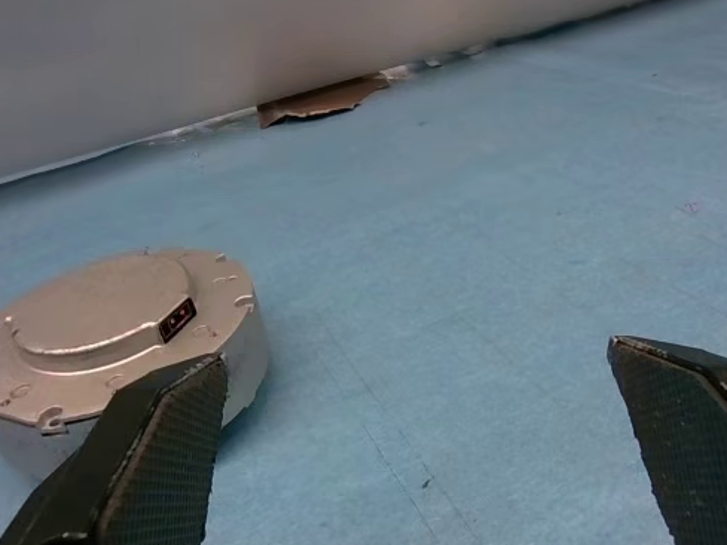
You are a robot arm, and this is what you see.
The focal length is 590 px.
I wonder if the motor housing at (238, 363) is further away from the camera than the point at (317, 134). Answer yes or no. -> No
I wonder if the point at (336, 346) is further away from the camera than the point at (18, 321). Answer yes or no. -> Yes
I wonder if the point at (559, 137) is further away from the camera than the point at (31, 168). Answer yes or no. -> No
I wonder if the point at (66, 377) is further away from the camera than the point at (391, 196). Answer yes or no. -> No
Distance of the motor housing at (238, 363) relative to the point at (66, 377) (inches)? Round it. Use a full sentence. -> A string stretched from the point at (66, 377) to the motor housing at (238, 363) would measure 2 inches.
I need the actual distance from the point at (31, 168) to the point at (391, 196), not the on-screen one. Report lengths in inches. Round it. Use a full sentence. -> The point at (31, 168) and the point at (391, 196) sit about 11 inches from each other.
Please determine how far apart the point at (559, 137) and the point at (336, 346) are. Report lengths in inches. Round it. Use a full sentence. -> The point at (559, 137) and the point at (336, 346) sit about 9 inches from each other.
